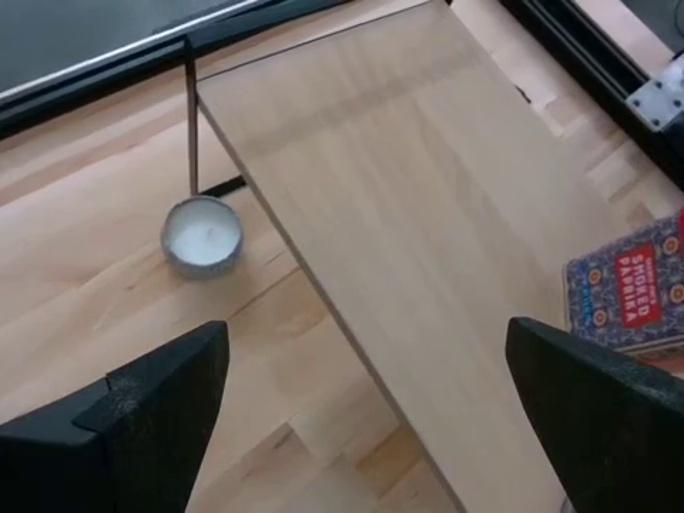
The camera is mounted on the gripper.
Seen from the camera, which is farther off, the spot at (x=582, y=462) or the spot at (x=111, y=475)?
The spot at (x=582, y=462)

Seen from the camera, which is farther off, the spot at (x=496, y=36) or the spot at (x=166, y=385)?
The spot at (x=496, y=36)

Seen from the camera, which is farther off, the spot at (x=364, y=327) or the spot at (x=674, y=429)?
The spot at (x=364, y=327)

